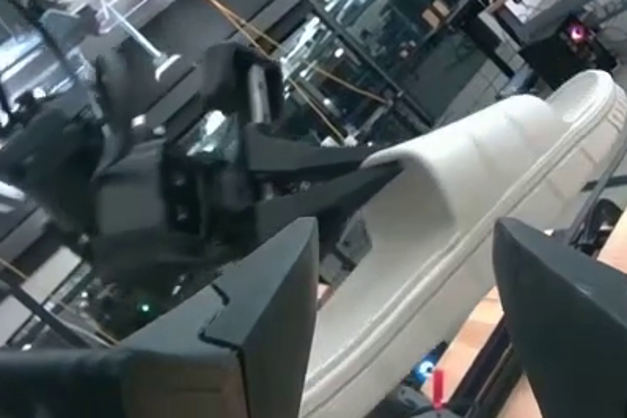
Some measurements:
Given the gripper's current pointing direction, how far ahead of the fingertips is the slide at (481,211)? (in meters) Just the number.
0.096

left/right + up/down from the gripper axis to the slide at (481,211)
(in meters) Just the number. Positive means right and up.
[0.036, -0.044]

